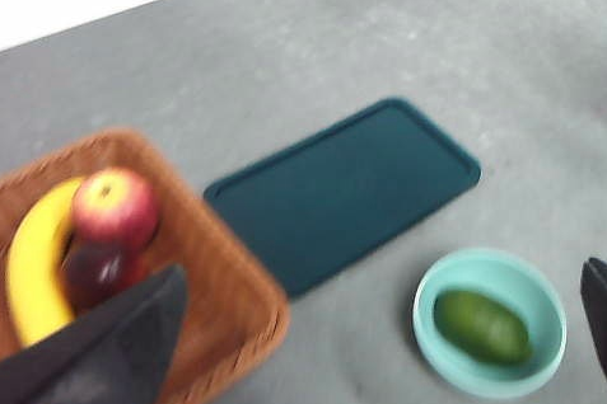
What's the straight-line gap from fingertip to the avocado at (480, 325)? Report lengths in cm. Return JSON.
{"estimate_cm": 36.9}
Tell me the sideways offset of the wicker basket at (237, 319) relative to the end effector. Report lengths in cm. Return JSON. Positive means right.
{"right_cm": -12.6}
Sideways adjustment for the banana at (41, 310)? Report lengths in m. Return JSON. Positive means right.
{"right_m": -0.268}
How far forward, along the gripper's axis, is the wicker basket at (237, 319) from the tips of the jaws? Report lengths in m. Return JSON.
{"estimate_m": 0.296}
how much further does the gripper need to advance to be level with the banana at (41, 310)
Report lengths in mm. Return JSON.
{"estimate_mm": 269}
